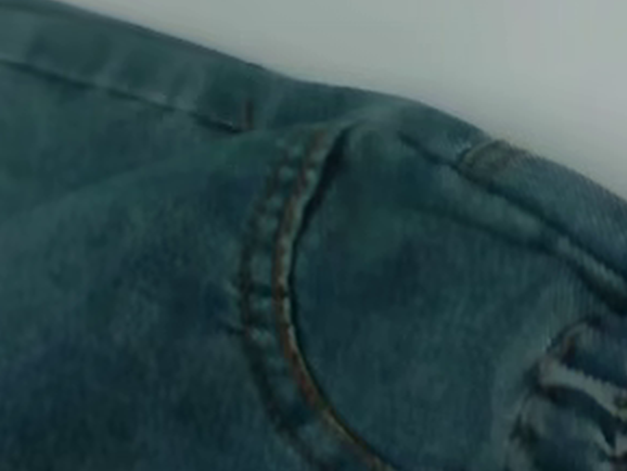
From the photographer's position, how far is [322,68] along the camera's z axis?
308 mm

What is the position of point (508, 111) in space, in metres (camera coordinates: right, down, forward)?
(0.043, -0.027, 0.287)

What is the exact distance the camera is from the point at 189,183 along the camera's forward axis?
0.954 feet

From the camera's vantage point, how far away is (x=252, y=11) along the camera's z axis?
322mm

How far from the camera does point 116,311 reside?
280mm

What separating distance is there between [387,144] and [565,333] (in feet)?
0.19

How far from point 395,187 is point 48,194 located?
9.0 cm

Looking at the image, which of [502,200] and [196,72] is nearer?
[502,200]

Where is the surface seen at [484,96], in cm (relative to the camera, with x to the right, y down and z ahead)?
(3.8, -3.1, 29.1)

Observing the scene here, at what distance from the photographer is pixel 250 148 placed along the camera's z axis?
0.29m

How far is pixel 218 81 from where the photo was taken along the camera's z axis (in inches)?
12.23

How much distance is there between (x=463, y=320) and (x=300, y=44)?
3.55 inches

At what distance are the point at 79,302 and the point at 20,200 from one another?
43mm

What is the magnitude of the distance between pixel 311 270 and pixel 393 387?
3.1 centimetres

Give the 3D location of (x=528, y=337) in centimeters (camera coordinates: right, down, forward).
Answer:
(4.0, 1.9, 25.0)

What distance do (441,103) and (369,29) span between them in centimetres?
2.8

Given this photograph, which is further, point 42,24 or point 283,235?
point 42,24

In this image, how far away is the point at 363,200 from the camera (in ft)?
0.90

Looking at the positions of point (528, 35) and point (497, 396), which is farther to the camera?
point (528, 35)

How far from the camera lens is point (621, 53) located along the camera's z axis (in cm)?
28.4

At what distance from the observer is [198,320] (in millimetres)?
274
